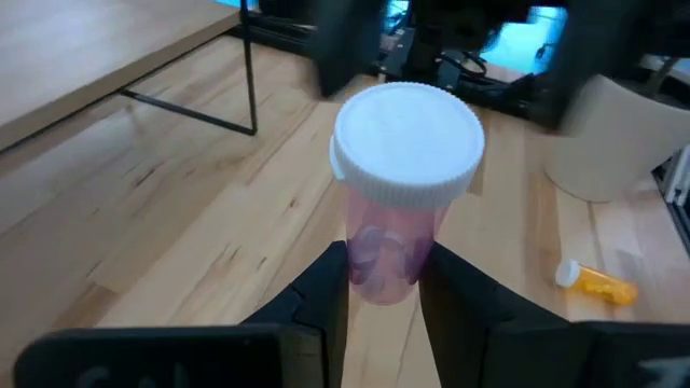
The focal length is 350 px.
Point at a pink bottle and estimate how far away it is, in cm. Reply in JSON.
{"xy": [408, 136], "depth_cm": 6.4}
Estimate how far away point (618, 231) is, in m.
0.397
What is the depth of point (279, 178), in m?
0.389
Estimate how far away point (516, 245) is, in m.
0.363
